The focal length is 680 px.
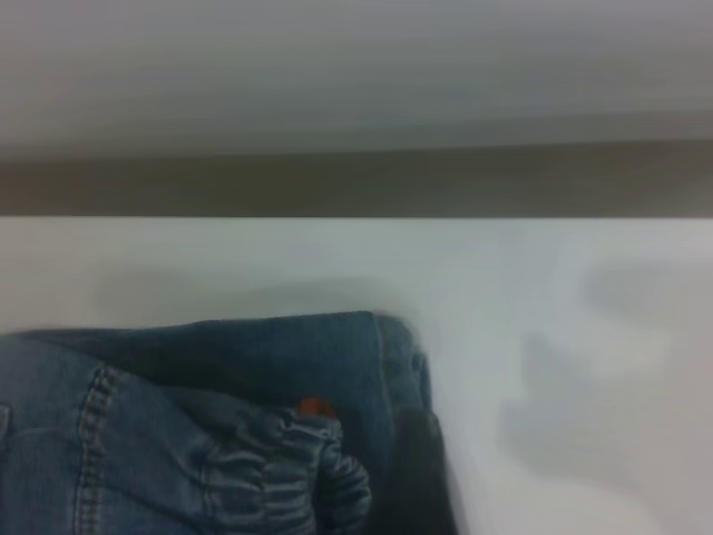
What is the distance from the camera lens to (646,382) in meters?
0.34

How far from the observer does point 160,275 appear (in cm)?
40.0

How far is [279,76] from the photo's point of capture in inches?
15.16

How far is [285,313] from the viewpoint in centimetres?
38.0

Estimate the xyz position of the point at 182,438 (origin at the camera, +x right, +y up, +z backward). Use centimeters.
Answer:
(-8.9, -8.8, -36.1)

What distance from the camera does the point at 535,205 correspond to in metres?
0.38

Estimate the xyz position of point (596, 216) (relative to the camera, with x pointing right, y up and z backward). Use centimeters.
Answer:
(13.0, 3.0, -36.0)

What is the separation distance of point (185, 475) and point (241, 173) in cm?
18.3

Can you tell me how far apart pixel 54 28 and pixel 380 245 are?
0.21 metres

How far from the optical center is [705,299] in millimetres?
337

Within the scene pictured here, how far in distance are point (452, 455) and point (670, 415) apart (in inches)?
4.22

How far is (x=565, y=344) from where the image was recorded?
0.35 metres

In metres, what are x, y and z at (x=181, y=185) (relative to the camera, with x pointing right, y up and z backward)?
(-0.108, 0.056, -0.431)

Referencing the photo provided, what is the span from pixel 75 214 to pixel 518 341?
27.8 centimetres

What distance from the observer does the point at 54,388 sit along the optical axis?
15.08 inches

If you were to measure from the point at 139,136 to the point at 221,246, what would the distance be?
105 mm

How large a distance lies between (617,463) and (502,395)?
0.06 metres

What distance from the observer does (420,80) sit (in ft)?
1.24
